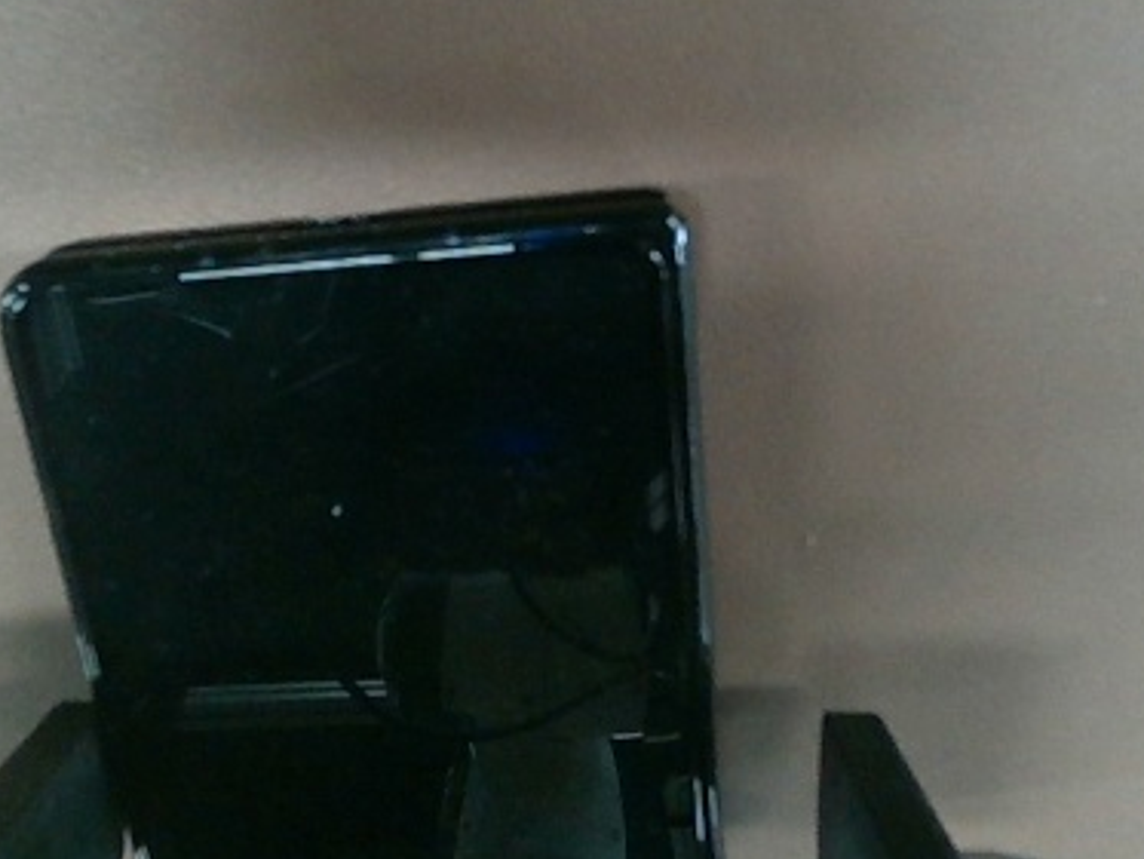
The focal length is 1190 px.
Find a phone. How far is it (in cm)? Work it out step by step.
Pixel: (372, 483)
Opposite edges: (80, 645), (707, 611)
Apparent span = sqrt((707 - 80)^2 + (645 - 611)^2) = 628 px
Actual span: about 7.2 cm
Distance from the camera = focal length * actual span / apparent span = 1190 * 7.2 / 628 = 13.6 cm
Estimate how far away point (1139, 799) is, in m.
0.157
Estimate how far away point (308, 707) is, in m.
0.137
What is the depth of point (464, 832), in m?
0.141
